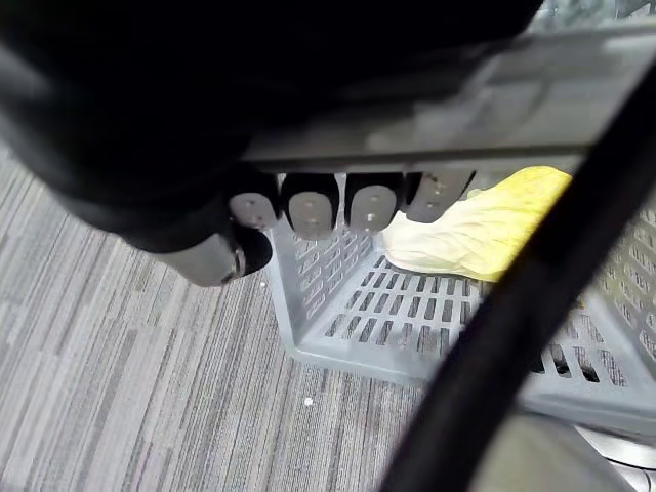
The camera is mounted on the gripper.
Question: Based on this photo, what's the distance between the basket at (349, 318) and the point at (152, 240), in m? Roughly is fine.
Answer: 0.22 m

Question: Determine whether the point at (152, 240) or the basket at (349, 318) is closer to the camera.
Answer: the point at (152, 240)

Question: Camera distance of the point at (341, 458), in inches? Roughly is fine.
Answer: 23 in

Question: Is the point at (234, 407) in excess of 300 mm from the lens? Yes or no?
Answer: yes

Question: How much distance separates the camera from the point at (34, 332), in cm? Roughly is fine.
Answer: 81 cm

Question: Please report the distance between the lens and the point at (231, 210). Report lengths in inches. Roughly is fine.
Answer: 3 in

